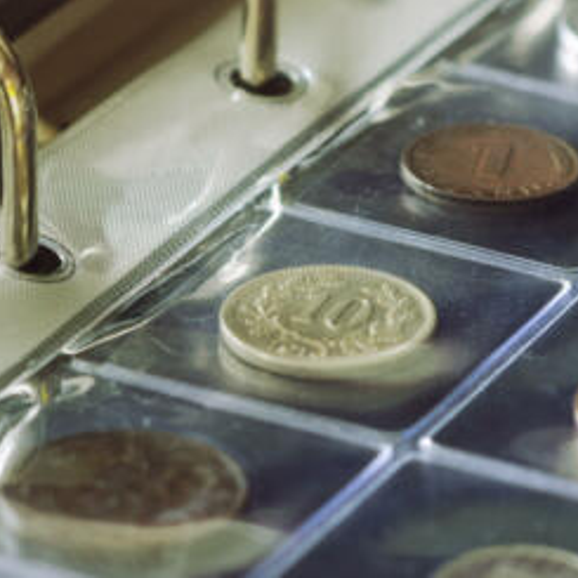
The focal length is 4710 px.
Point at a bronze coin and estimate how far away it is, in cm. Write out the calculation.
Position in the image: (130, 480)
Edge pixels: (10, 477), (246, 482)
Span in pixels = sqrt((246 - 10)**2 + (482 - 477)**2) = 236 px
True span ~ 2.0 cm
Depth = focal length * true span / span in pixels = 4710 * 2.0 / 236 = 39.9 cm
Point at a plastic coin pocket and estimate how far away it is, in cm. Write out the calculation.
Position in the image: (322, 319)
Edge pixels: (81, 343), (557, 291)
Span in pixels = sqrt((557 - 81)**2 + (343 - 291)**2) = 479 px
True span ~ 4.2 cm
Depth = focal length * true span / span in pixels = 4710 * 4.2 / 479 = 41.3 cm
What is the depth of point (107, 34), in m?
0.462
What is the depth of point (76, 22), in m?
0.460
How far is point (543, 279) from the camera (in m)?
0.424
